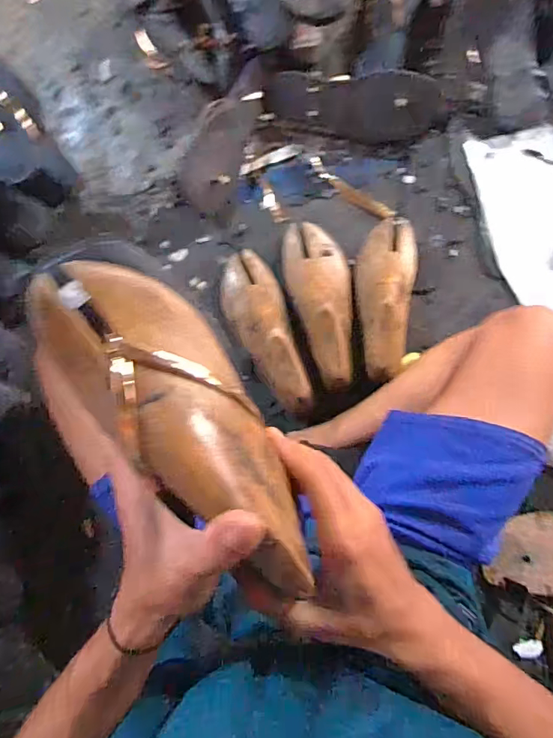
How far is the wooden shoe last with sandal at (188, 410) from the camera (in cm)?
25.5
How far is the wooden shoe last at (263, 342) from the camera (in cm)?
62.8
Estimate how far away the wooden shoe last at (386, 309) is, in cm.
61.9
